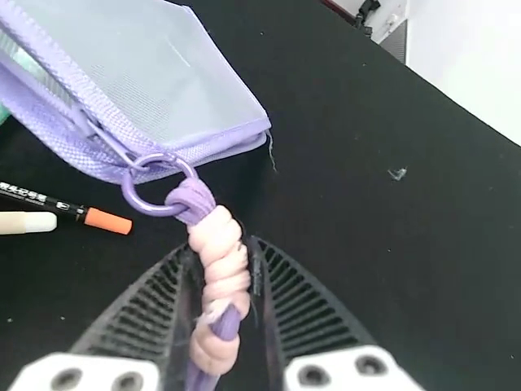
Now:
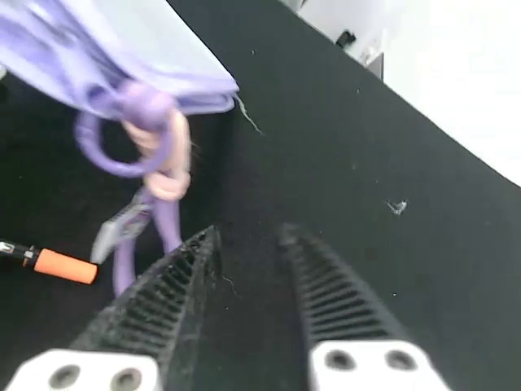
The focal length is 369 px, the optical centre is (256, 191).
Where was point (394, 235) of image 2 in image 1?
[390, 193]
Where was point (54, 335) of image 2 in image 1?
[102, 272]
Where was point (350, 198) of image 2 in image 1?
[350, 161]
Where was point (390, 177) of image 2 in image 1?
[390, 141]
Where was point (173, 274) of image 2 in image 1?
on the gripper
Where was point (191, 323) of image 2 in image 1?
on the gripper
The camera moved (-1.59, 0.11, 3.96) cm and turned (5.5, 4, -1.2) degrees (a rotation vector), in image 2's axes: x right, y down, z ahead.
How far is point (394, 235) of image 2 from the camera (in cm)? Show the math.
Match in image 1: (390, 193)
Lens distortion: small
Without the rotation = (390, 193) rotated by (-5.5, -4, 1.2) degrees = (362, 231)
Shift in x = 362 - 394 = -32 px
Pixels from centre = 362 - 256 = 106 px
Depth = (focal length × move right - pixels from centre × move ahead) / shift = (369 × (-1.59) - 106 × 3.96) / (-32) = (-586.71 - 419.76) / (-32) = -1006.47 / (-32) = 31.5 cm
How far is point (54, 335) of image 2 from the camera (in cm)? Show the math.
Match in image 1: (102, 272)
Lens distortion: small
Without the rotation = (102, 272) rotated by (-5.5, -4, 1.2) degrees = (64, 310)
Shift in y = 310 - 335 = -25 px
Pixels from centre = 310 - 191 = 119 px
Depth = (focal length × move down - pixels from centre × move ahead) / shift = (369 × 0.11 - 119 × 3.96) / (-25) = (40.59 - 471.24) / (-25) = -430.65 / (-25) = 17.2 cm
